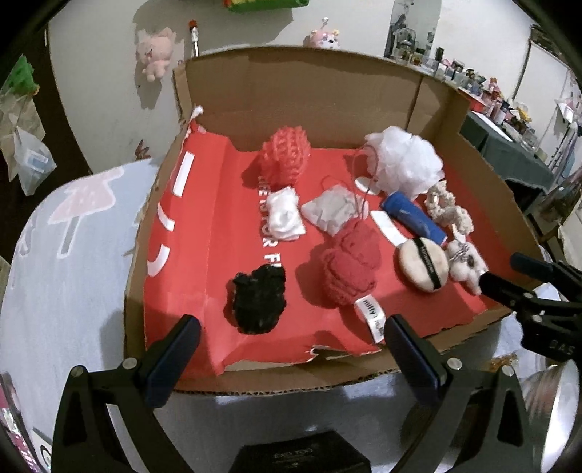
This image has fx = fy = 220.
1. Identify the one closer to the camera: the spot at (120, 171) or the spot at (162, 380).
the spot at (162, 380)
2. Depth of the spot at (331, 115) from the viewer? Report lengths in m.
roughly 0.23 m
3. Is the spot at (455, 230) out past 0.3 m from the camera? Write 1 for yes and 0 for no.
0
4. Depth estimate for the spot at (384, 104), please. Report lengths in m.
roughly 0.22 m
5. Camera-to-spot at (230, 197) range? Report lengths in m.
roughly 0.21 m
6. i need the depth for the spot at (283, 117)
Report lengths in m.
roughly 0.23 m
